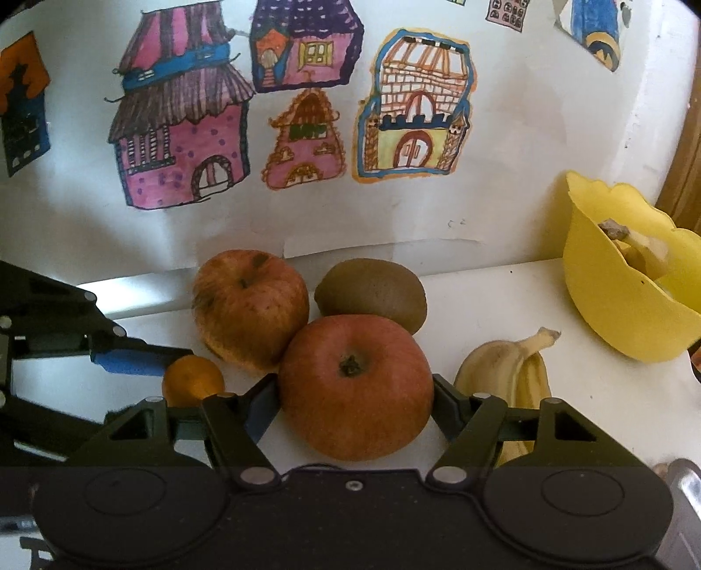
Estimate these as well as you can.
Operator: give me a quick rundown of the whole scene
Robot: A black gripper is closed around an apple on a white surface, with more fruit nearby, including another apple, a kiwi and a banana. A yellow bowl sits off to the right, and colorful house drawings decorate the wall behind. A second black gripper or arm with a blue part comes in from the left, near a small orange fruit.
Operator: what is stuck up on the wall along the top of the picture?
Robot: Those are colorful drawings of houses, mostly outlined in dark marker.
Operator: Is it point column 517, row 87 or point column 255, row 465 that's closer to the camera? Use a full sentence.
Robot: From the camera's viewpoint, the closer of point column 517, row 87 and point column 255, row 465 is point column 255, row 465.
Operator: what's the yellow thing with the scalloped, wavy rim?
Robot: A yellow bowl
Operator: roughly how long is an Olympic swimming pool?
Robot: 50 meters
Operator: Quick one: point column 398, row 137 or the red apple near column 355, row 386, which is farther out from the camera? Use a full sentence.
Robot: Between the red apple near column 355, row 386 and point column 398, row 137, the one lying at greater depth is point column 398, row 137.
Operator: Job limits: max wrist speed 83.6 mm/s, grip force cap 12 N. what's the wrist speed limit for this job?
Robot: The max wrist speed is 83.6 mm/s.
